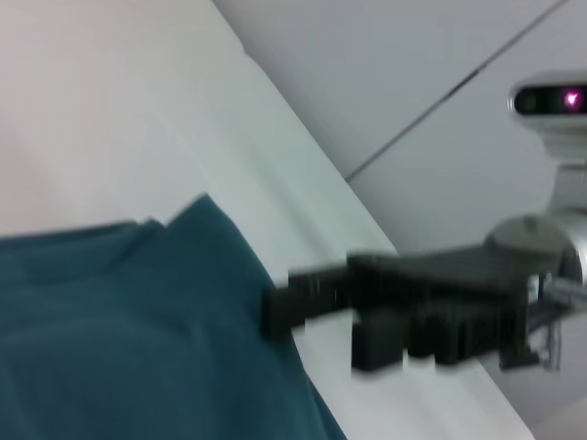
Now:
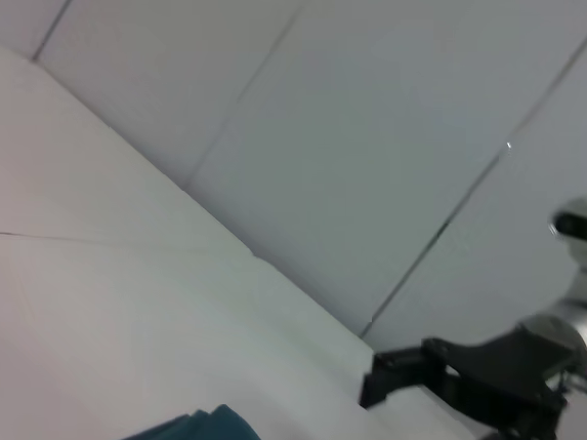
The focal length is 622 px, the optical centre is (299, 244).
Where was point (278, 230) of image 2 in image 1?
[282, 35]
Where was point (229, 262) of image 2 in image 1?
[219, 56]
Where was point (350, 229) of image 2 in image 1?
[367, 54]
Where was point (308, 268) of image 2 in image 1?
[307, 89]
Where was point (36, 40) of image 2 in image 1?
out of view
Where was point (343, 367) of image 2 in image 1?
[324, 208]
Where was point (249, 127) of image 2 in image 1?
out of view
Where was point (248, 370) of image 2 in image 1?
[218, 186]
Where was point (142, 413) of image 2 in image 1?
[74, 206]
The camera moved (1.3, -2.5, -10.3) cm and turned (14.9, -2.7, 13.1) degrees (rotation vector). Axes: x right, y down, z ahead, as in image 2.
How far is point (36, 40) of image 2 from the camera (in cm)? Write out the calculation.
In image 1: out of view, so can't triangulate
Estimated depth ≈ 107.2 cm
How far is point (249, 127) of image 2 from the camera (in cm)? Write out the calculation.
In image 1: out of view, so can't triangulate
Estimated depth ≈ 96.8 cm
